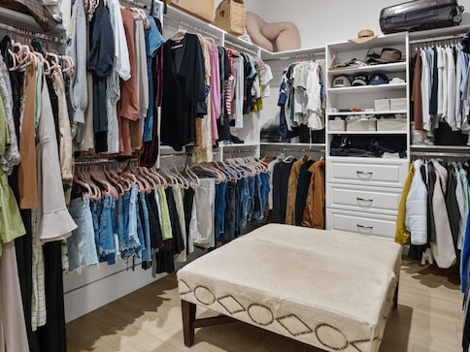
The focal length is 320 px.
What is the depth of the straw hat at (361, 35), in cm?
322.3
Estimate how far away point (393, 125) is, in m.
3.098
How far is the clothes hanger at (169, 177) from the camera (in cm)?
241.8
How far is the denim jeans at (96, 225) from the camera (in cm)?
187.2
